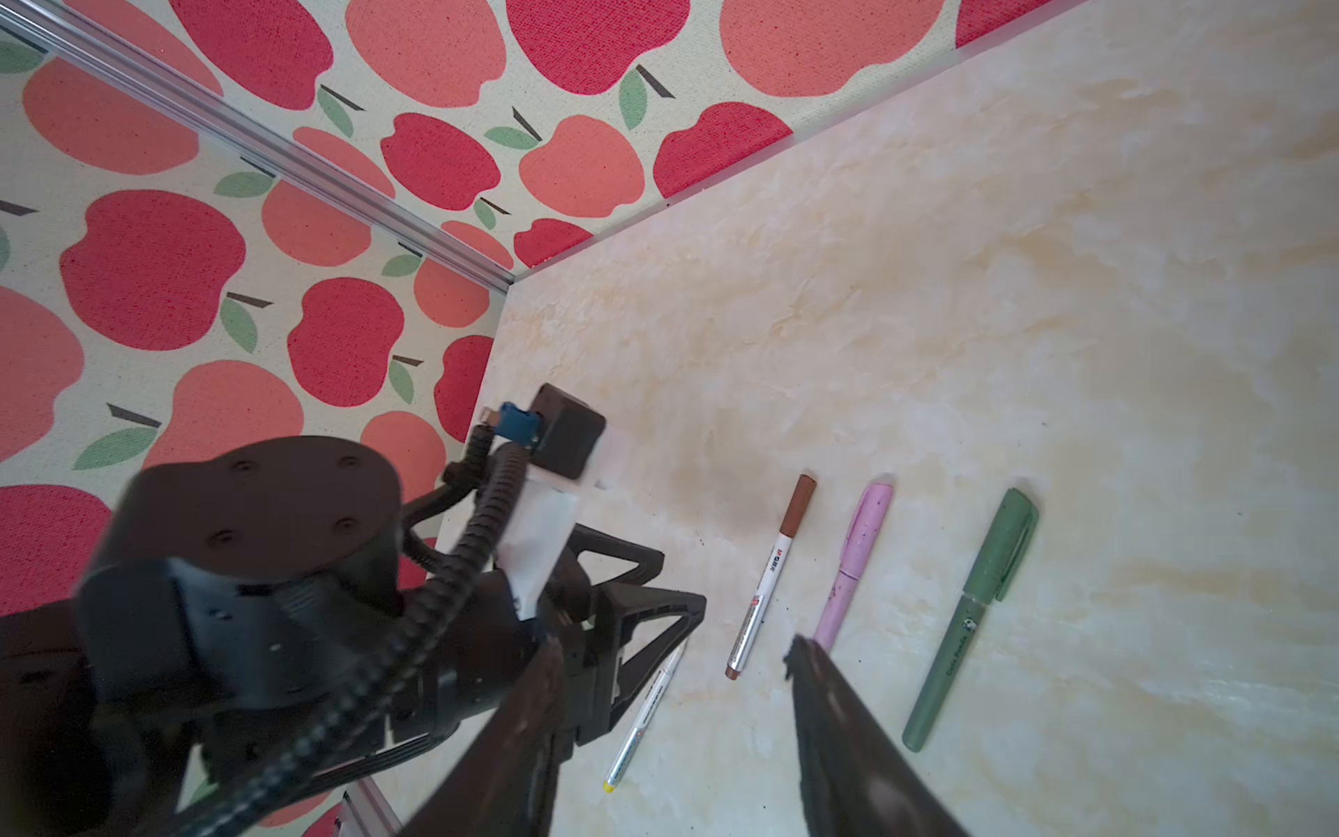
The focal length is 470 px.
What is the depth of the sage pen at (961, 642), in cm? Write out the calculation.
True size ≈ 13.7 cm
Opposite edges: (914, 751), (1026, 497)
Size in pixels = sqrt((1026 - 914)^2 + (751 - 497)^2) = 278 px
Depth = focal length * true size / size in pixels = 470 * 13.7 / 278 = 23.2 cm
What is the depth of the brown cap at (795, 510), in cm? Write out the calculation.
True size ≈ 4.2 cm
Opposite edges: (785, 534), (810, 476)
Size in pixels = sqrt((810 - 785)^2 + (534 - 476)^2) = 63 px
Depth = focal length * true size / size in pixels = 470 * 4.2 / 63 = 31.3 cm
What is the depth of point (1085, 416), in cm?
24.5
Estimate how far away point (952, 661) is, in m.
0.244
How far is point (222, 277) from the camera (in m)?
0.610
